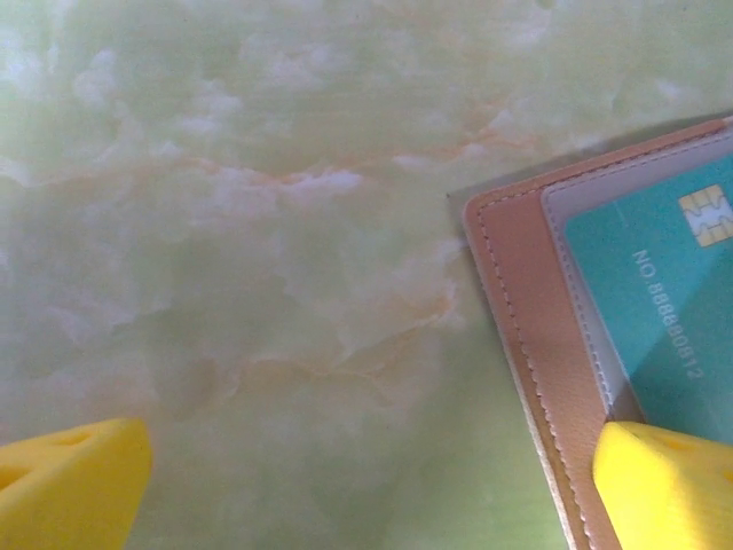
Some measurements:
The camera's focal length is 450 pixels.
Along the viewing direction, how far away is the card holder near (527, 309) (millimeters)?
99 mm

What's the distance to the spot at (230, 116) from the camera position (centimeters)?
10.9 cm

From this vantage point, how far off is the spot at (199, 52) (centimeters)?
11.2 cm

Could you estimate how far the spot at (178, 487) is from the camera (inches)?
3.9 in

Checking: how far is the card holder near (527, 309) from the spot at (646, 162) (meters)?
0.042 m

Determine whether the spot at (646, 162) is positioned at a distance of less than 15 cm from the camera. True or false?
true

